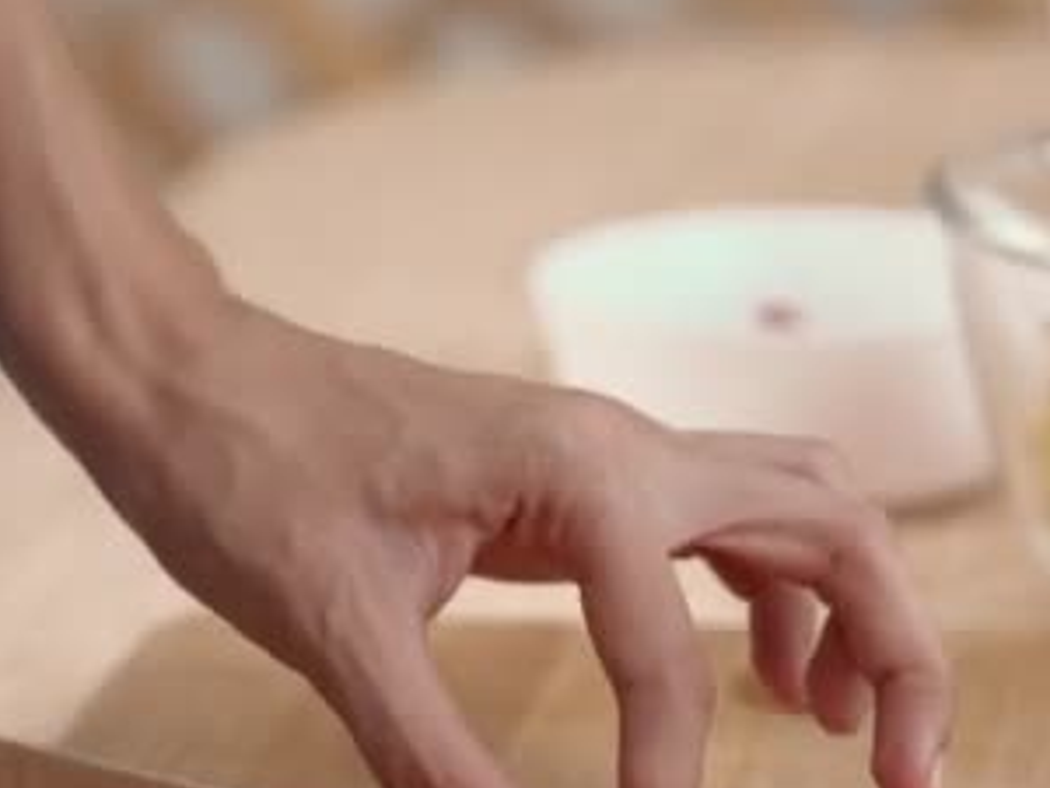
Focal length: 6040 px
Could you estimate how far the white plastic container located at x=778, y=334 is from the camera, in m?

1.501

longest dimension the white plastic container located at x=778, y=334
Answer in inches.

4.5

